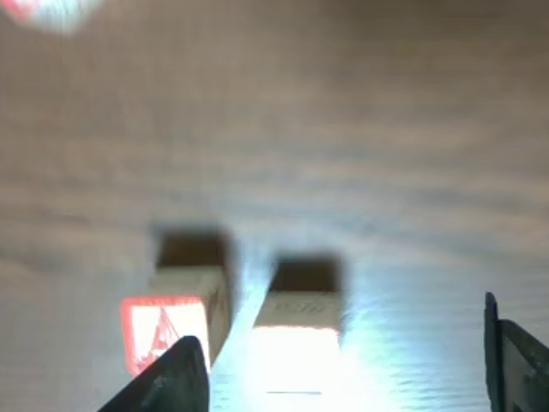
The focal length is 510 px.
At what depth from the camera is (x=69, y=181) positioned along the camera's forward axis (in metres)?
0.209

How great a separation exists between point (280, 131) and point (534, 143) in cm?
9.5

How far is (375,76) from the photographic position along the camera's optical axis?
18.2 centimetres

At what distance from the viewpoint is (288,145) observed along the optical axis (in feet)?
0.632

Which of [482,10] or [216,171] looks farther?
[216,171]

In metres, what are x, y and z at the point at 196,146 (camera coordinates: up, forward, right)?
(0.023, 0.198, -0.029)

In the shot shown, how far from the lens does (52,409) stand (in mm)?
232

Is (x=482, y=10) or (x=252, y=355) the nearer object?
(x=482, y=10)

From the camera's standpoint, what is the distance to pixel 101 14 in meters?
0.194

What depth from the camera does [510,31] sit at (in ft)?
0.561

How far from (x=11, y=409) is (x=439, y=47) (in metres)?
0.234

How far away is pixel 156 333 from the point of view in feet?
0.600

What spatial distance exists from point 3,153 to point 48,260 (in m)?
0.046

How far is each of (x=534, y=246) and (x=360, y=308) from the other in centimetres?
7.2

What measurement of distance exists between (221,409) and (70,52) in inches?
6.14

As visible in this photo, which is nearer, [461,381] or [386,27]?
[386,27]

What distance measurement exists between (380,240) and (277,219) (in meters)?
0.041

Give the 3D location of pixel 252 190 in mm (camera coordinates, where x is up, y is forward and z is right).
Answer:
(6, 198, -8)

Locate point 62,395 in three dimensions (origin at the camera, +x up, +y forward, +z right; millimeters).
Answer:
(-81, 230, -89)

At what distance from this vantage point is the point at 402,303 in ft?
0.650

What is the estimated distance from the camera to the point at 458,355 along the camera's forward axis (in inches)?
7.82
